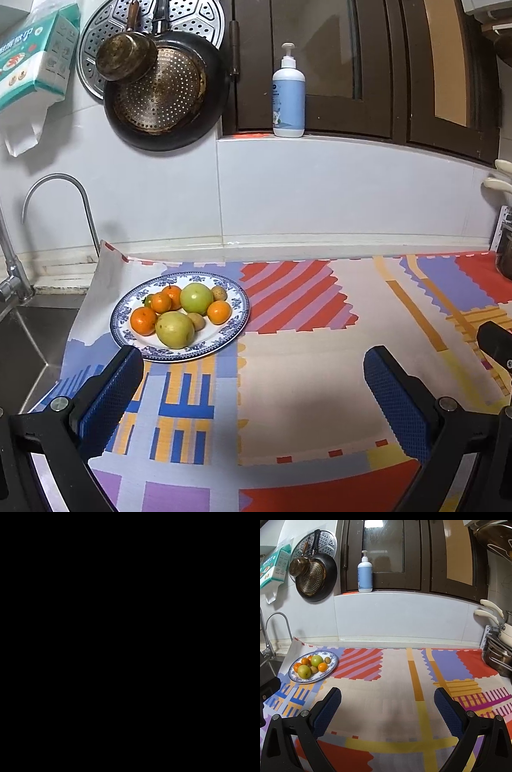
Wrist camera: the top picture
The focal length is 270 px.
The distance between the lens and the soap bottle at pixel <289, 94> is 16.1 in.
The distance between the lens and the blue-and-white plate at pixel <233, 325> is 14.3 in.
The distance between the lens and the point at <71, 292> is 18.9 in.
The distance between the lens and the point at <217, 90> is 14.7 in.
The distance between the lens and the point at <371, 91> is 17.9 in.
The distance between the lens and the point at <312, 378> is 11.3 in.
